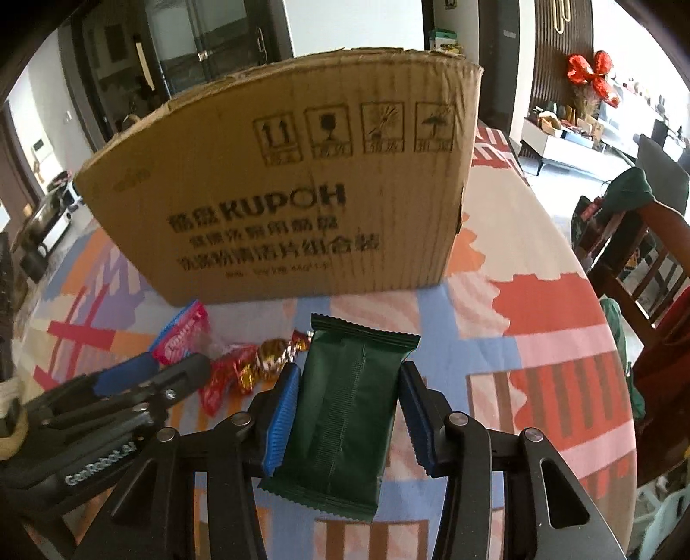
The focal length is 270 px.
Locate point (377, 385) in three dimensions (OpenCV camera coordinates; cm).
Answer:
(1.2, 3.7, 10.5)

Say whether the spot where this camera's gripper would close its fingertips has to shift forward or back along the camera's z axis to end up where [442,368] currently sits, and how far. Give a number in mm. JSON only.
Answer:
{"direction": "forward", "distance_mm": 22}

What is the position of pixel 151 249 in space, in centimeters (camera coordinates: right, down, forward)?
(-13.2, -3.1, 14.0)

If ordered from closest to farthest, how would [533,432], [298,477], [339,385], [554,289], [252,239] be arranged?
[533,432] → [298,477] → [339,385] → [252,239] → [554,289]

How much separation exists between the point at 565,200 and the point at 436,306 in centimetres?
209.1

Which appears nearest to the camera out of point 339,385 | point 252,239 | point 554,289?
point 339,385

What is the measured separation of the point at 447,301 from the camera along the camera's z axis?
0.586ft

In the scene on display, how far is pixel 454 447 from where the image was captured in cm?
6.5

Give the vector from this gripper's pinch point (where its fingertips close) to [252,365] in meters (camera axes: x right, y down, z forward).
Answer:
(-0.061, 0.006, 0.023)

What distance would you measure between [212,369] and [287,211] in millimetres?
104

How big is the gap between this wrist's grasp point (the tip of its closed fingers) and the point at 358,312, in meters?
0.058

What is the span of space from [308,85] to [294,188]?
49 mm

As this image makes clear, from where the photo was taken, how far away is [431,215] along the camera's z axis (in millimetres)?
127

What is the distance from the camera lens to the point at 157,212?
0.115 meters

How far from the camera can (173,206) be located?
0.114 meters

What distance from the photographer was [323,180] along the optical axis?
0.111 metres

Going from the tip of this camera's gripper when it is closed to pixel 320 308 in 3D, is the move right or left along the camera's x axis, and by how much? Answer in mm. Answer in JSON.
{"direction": "left", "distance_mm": 21}

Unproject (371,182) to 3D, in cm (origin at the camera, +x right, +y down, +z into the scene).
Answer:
(1.0, -5.2, 11.2)

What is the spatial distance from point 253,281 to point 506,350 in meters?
0.176

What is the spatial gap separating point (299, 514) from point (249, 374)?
0.090 m

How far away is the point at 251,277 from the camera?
17.0 centimetres

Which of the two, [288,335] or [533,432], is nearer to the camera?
[533,432]

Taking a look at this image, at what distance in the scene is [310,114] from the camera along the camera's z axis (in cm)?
8.4

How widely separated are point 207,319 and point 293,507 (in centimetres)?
13.8

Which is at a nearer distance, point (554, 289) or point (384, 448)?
point (384, 448)

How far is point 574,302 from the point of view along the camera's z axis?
6.35 inches
